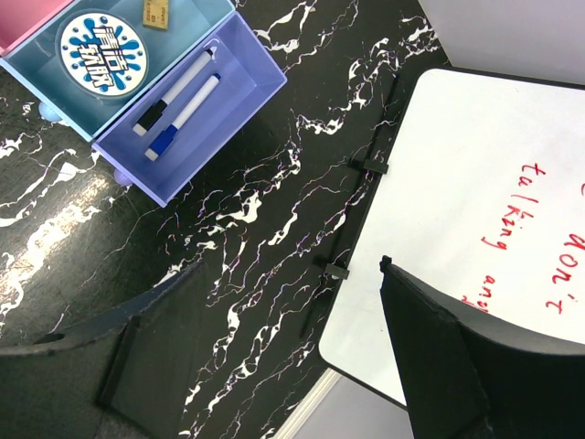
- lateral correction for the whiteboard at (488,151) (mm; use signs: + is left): -231
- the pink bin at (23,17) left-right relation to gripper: left
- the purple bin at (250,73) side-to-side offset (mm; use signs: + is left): 46
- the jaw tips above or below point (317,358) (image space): above
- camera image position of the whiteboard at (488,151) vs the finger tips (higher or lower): higher
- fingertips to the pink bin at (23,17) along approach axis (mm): 244
